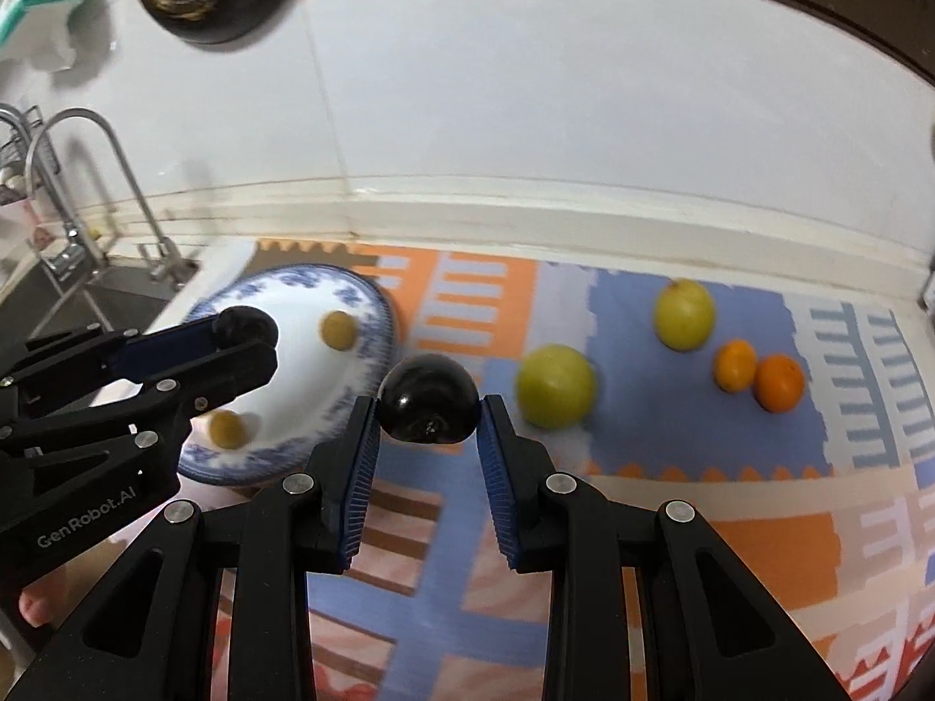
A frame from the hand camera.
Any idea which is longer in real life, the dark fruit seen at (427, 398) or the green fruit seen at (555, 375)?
The green fruit.
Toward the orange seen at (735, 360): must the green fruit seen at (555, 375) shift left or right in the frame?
Right.
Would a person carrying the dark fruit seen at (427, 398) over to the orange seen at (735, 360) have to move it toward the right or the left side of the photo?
Right.
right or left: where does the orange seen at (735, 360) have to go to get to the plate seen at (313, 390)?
Left.
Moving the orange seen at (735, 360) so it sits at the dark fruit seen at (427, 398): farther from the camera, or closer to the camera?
Closer.
